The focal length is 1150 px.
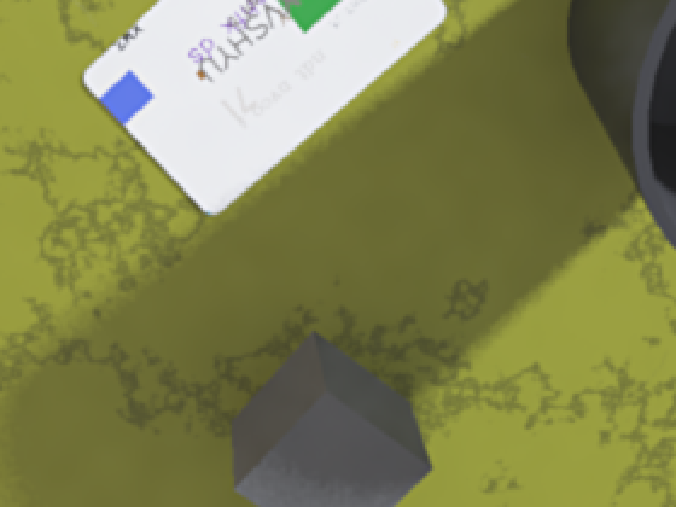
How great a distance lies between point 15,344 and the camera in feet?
1.12

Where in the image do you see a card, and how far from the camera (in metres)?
(266, 37), 0.317 metres

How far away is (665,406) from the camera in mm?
372

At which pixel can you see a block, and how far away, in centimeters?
[327, 447], 31.8 centimeters

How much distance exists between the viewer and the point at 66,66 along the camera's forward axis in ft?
1.03

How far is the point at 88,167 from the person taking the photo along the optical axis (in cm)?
32.4
